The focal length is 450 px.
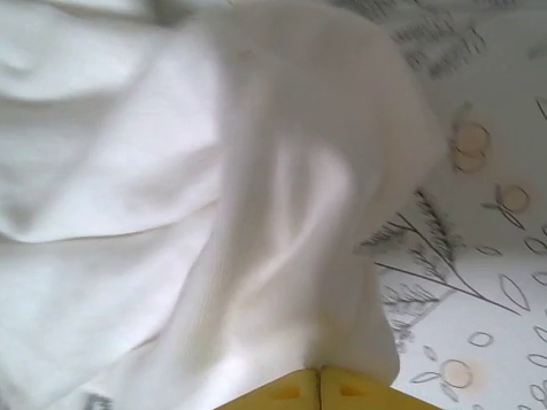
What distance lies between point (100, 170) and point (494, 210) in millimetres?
112

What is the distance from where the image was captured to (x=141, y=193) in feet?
0.425

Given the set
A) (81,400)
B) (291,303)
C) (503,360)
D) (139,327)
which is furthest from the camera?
(81,400)

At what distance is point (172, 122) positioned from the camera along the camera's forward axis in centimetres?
11.8

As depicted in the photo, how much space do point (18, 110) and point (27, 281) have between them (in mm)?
63

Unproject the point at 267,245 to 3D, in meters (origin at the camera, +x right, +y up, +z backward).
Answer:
(-0.001, -0.009, -0.102)

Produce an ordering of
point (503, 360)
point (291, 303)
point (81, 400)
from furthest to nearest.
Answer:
point (81, 400)
point (503, 360)
point (291, 303)

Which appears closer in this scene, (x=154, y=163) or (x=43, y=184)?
(x=154, y=163)

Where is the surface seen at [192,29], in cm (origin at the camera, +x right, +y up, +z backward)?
(-1.9, 4.2, -11.2)

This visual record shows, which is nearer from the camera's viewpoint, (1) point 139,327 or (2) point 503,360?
(2) point 503,360

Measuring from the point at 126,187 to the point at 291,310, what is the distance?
2.48 inches

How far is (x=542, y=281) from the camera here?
0.369 ft

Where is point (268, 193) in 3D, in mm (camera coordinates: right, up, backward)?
(-1, 3, -101)

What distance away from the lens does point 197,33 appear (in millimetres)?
111

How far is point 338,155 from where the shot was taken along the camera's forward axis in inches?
3.79

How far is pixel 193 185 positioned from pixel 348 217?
0.150 feet

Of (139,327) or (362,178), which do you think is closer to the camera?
(362,178)

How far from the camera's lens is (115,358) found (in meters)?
0.151

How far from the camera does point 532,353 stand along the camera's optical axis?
115mm

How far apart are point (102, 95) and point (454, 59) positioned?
11.8cm

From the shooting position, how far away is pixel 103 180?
13.4 cm

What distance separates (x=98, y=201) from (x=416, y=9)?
4.25 inches

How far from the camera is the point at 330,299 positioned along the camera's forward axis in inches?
3.78
